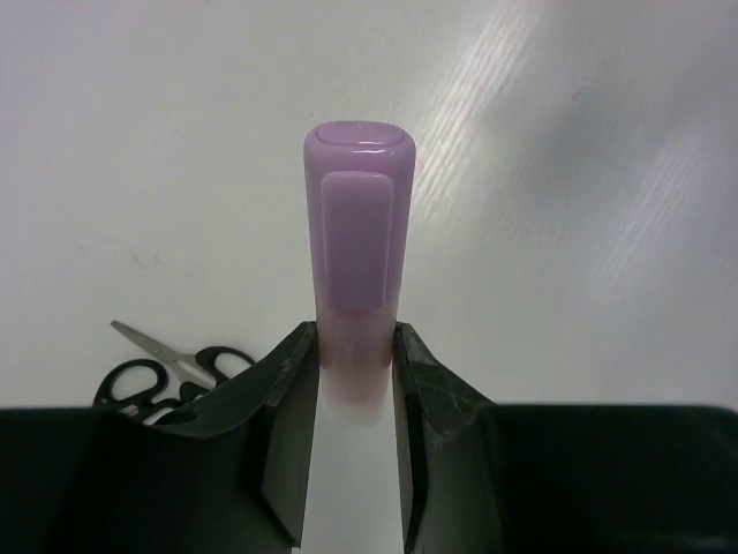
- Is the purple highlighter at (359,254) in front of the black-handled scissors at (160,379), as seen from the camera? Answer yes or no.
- Yes.
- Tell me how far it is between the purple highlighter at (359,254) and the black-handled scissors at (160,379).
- About 264 mm apart.
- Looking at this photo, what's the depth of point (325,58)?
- Estimated at 297 mm.
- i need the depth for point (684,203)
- The depth is 288 mm.
